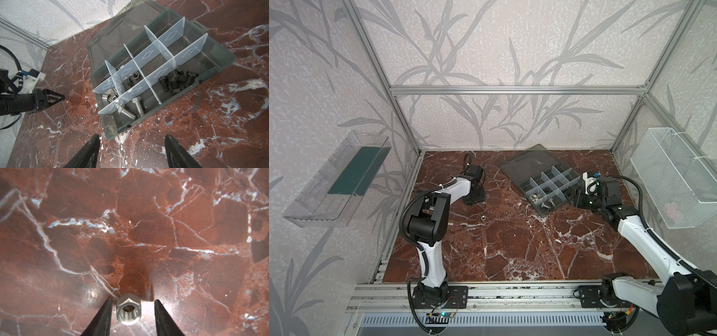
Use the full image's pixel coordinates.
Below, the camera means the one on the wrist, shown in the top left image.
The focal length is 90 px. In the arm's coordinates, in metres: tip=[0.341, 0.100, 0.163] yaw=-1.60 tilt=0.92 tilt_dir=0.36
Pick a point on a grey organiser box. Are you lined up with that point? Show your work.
Grey organiser box: pixel (180, 94)
Spot straight below the gripper: (159, 129)
Offset right in the picture ~ 0.055 m
Offset up in the picture ~ 0.061 m
Picture right, in the arm's axes = (cos(yaw), sin(yaw)) = (cos(-1.60), sin(-1.60)) = (-0.029, -1.000)
Picture up, in the arm's axes = (-sin(yaw), cos(yaw)) = (1.000, -0.029)
Move = offset right * picture right + offset up * picture up = 0.055 * (-0.029, -1.000) + 0.061 * (1.000, -0.029) = (0.059, -0.057) m
New position = tip + move = (0.341, 0.100) + (0.059, -0.057) = (0.400, 0.043) m
Distance to move = sqrt(0.059**2 + (-0.057)**2) = 0.082 m
Lined up (within 0.02 m)? 0.082 >= 0.02, so no
